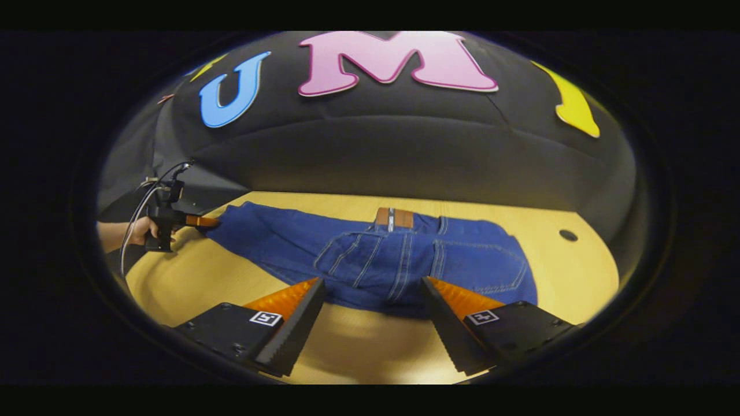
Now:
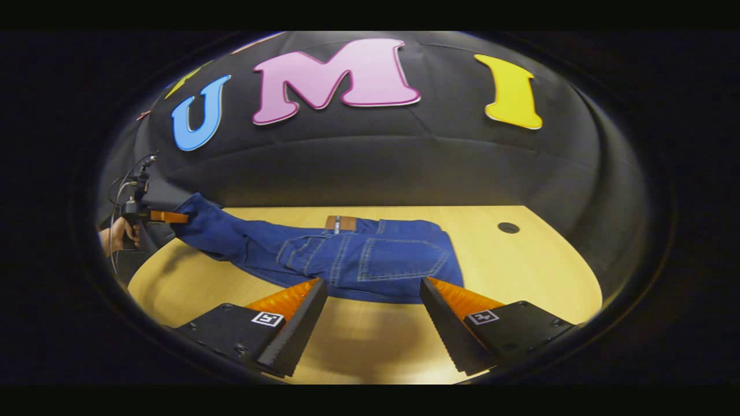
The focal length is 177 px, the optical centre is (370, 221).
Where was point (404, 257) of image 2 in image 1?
[481, 269]
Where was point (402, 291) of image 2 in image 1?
hidden
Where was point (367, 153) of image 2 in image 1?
[430, 140]
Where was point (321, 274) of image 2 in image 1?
[378, 287]
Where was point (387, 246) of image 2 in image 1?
[460, 254]
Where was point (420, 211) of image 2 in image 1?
[481, 209]
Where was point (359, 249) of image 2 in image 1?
[430, 255]
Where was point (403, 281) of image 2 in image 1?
hidden
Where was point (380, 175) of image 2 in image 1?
[441, 168]
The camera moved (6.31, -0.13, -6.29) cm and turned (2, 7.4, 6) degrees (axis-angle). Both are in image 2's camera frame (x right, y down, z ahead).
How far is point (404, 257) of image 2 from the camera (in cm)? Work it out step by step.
Same point in image 1: (481, 269)
Lens distortion: too large to triangulate
Depth ≈ 23.8 cm
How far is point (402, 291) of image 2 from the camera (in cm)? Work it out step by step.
Same point in image 1: hidden, so can't triangulate
Depth ≈ 20.0 cm
